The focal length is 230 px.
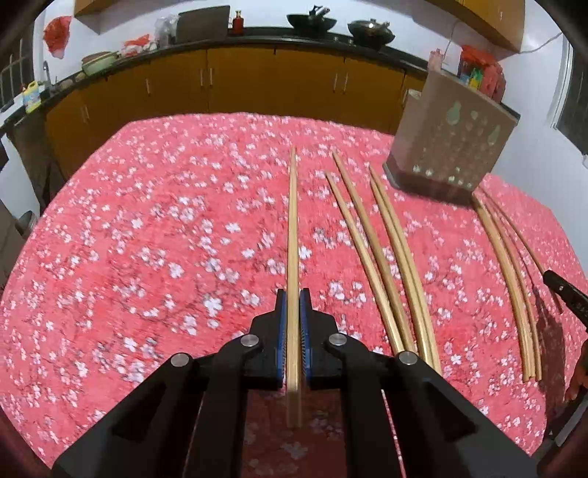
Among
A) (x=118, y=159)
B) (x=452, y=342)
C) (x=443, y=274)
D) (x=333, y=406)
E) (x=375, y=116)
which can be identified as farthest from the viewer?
(x=375, y=116)

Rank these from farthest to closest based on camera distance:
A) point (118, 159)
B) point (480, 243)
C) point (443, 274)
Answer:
point (118, 159), point (480, 243), point (443, 274)

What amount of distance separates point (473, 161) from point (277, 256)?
0.799ft

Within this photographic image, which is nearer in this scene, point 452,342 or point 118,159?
point 452,342

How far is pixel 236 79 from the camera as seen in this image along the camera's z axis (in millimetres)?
1002

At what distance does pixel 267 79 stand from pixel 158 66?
67.1cm

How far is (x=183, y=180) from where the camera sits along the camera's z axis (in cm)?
20.4

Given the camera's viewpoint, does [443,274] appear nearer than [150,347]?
No

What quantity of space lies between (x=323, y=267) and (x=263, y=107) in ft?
4.201

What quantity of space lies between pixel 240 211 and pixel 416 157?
0.604 ft

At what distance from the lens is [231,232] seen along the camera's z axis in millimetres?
168

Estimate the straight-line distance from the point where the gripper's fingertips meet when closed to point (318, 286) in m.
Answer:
0.024

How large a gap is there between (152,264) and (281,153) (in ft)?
0.594

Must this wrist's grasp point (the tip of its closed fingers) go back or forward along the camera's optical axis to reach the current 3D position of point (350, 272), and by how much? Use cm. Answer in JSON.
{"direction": "forward", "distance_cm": 2.7}

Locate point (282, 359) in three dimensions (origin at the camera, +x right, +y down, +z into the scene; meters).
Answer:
(-0.004, 0.042, 0.071)

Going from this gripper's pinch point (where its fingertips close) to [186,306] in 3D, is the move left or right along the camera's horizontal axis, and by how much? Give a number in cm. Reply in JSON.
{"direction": "left", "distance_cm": 6.7}

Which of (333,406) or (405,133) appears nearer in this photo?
(333,406)

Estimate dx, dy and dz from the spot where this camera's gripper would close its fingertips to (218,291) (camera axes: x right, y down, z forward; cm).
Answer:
(-4.8, -0.1, 0.7)

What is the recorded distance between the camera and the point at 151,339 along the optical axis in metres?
0.109

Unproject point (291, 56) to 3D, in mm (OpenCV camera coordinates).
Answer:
(-9, -961, 909)

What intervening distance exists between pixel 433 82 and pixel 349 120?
1246mm

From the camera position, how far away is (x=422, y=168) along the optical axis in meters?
0.210

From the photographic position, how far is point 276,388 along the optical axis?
0.211 ft

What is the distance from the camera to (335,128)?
31.4 cm

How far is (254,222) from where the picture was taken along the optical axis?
0.583 ft

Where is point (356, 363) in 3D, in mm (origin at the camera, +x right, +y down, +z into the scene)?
(21, 42, 66)

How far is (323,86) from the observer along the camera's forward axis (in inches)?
41.54
